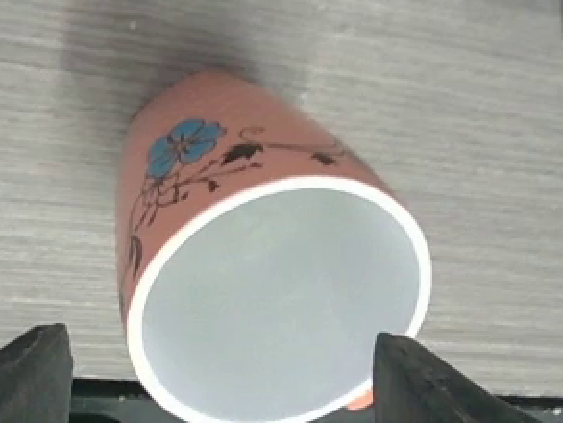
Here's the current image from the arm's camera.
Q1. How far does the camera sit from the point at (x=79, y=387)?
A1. 34.0 cm

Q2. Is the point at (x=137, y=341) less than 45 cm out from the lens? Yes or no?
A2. Yes

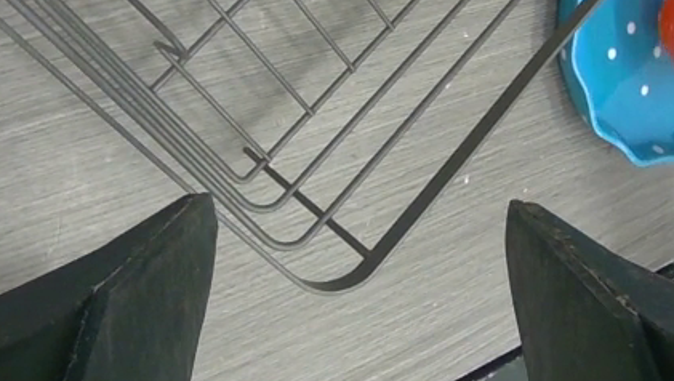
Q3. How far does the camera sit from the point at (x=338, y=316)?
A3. 39.5 cm

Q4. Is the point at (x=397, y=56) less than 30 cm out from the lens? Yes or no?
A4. No

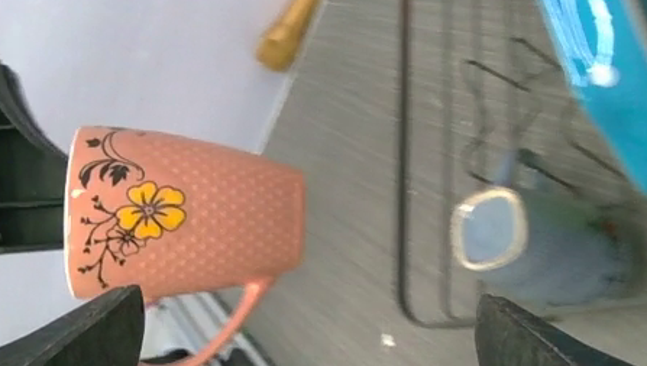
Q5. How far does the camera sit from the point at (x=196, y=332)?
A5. 75.0 cm

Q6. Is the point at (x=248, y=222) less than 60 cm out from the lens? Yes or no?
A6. Yes

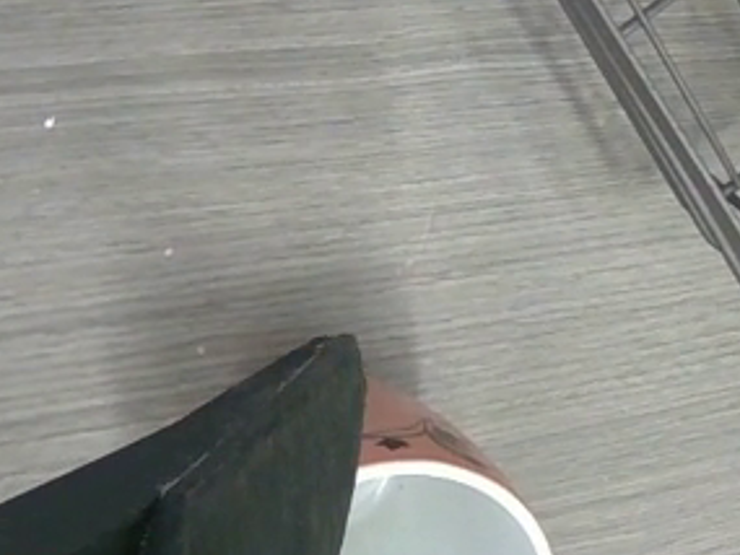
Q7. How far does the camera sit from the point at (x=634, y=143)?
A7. 34.6 cm

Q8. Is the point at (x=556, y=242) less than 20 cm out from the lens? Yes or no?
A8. No

